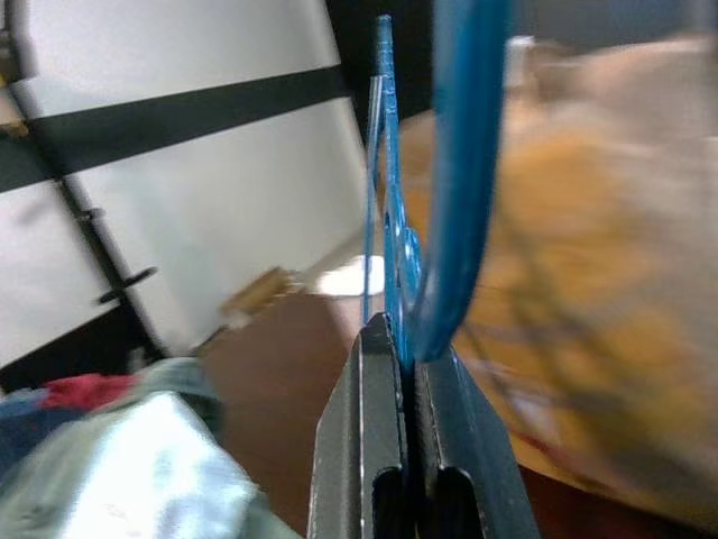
### Of the two, the spot at (427, 473) and the spot at (162, 368), which one is farther back?
spot at (162, 368)

### What's the depth to the spot at (149, 395) (centimeters)? Number only.
34.1

### Need depth of the spot at (374, 385) from the camera. I need it in centimeters. Number only.
7.7

